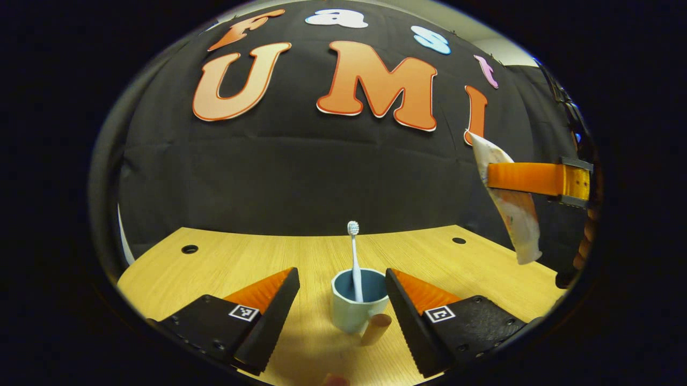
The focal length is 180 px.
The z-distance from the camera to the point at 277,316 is 8cm.
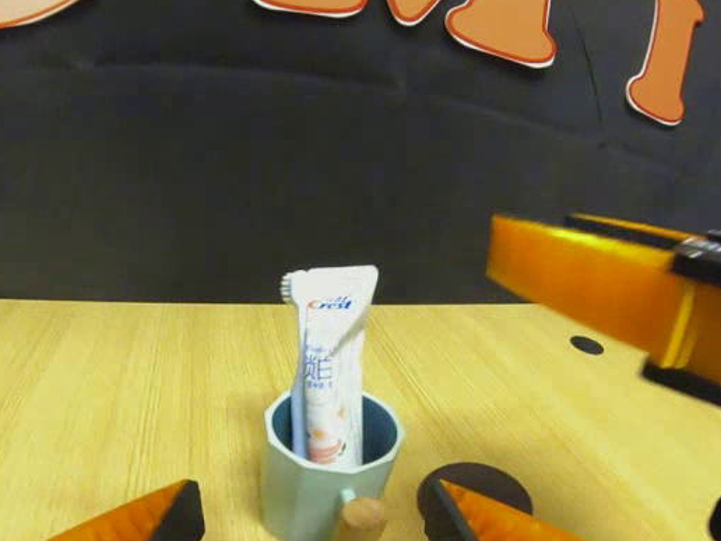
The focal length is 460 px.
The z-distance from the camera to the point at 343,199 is 53cm.
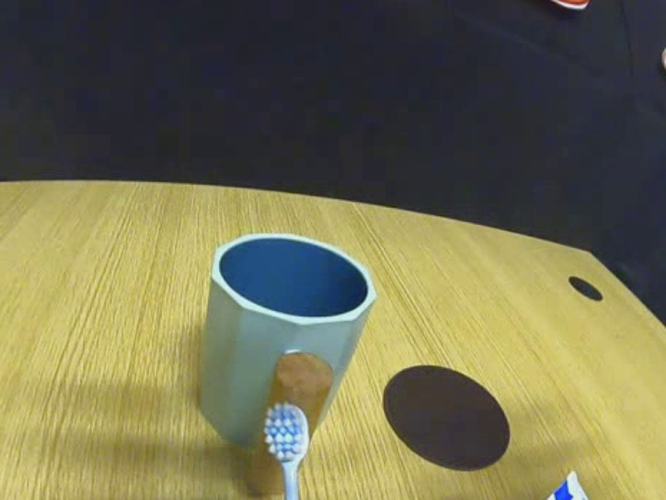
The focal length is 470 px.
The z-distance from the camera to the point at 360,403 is 31cm.
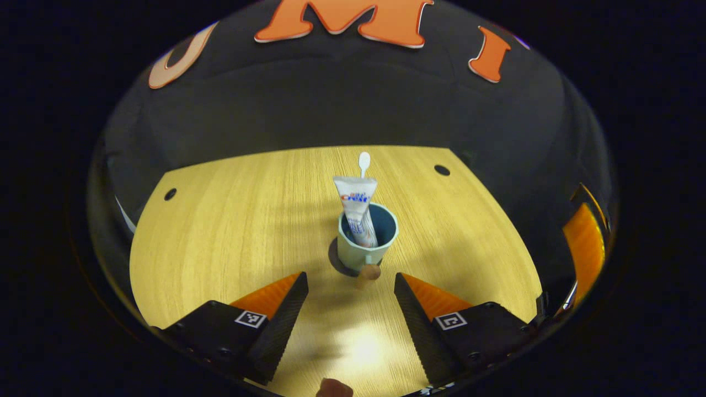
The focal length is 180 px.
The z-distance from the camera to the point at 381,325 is 18cm.
